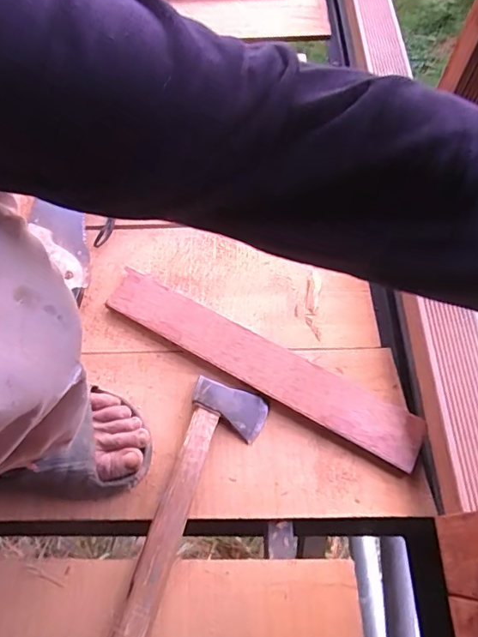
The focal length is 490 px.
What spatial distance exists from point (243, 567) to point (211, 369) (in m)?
0.21

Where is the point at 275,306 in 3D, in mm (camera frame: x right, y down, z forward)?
(49, -17, 650)

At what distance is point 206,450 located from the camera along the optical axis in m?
0.56

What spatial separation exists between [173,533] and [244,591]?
89mm

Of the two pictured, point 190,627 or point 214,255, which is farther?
point 214,255

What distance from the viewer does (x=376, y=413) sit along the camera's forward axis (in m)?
0.58

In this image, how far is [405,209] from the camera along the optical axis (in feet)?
0.67

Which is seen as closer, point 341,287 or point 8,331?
point 8,331

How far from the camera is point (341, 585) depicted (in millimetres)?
520

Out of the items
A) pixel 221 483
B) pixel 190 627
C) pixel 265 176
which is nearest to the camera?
pixel 265 176

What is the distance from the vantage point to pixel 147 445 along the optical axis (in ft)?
1.78

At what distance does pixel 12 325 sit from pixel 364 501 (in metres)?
0.46

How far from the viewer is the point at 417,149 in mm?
198

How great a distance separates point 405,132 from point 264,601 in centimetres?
47.5

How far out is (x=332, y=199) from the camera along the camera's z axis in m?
0.20

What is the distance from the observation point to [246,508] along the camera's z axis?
54.9 centimetres

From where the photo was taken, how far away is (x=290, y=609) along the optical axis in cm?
51.0

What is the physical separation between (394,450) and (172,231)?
0.41m

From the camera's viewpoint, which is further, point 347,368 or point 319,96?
point 347,368

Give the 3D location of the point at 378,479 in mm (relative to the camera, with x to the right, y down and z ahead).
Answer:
(153, 175, 559)

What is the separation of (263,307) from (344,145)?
0.46 meters

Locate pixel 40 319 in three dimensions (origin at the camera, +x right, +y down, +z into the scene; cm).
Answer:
(-8.7, 0.0, 21.2)

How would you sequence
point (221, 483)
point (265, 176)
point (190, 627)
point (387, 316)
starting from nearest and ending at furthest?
1. point (265, 176)
2. point (190, 627)
3. point (221, 483)
4. point (387, 316)
